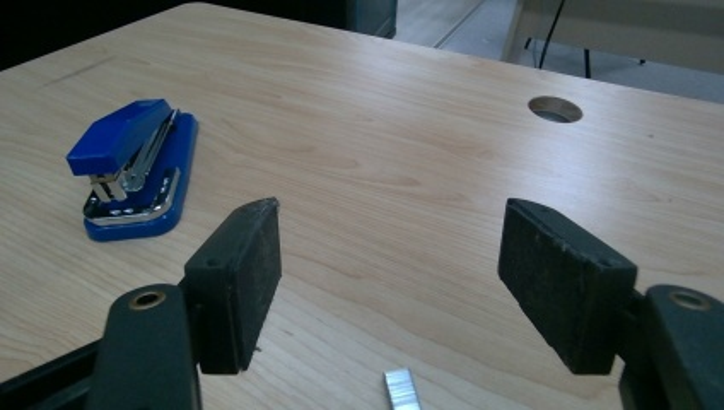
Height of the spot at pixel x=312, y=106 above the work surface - 0cm
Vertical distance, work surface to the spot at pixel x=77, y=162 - 6cm
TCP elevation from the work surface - 10cm
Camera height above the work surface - 18cm
